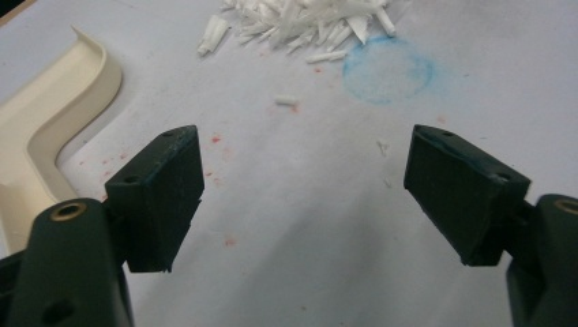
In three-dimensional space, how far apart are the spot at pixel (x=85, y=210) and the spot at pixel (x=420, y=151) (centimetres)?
about 9.4 centimetres
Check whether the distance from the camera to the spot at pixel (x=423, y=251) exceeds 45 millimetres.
yes
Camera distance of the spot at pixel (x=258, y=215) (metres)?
about 0.133 metres
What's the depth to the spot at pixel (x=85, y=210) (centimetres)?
about 7.1 centimetres
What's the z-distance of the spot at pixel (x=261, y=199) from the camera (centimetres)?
about 13.7 centimetres
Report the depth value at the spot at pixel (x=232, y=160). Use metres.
about 0.152 metres
